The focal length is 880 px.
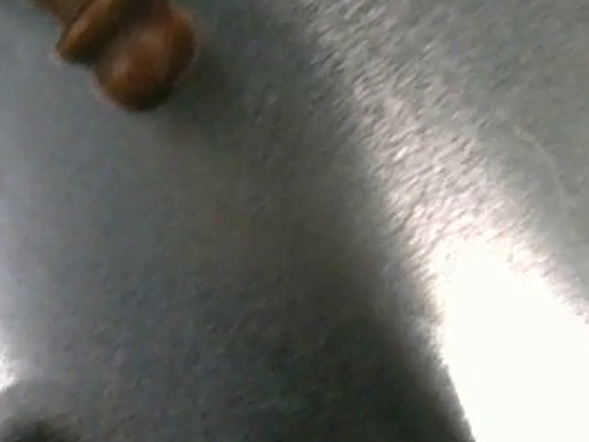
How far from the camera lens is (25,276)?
9.2 cm

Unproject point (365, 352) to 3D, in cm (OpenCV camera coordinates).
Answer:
(0.8, 1.4, 9.4)

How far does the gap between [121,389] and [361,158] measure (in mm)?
35

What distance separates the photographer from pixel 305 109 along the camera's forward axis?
0.294 feet

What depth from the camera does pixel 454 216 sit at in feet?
0.301

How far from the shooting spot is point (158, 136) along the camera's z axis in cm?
9.0

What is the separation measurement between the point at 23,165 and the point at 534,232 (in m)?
0.053

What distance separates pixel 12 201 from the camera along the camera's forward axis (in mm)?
90

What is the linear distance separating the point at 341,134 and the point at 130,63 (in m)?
0.023

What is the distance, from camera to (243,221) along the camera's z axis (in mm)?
91

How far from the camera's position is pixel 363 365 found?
0.308 ft

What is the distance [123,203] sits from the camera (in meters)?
0.091

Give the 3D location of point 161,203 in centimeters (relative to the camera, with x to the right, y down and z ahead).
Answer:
(-1.3, -0.2, 9.1)

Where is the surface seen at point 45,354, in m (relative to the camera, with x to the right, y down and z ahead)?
(-0.026, 0.014, 0.093)

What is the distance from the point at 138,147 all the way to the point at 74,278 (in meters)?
0.015

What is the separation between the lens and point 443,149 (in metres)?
0.091

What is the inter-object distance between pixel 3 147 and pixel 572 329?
0.063m

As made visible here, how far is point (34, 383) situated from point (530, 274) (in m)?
0.054
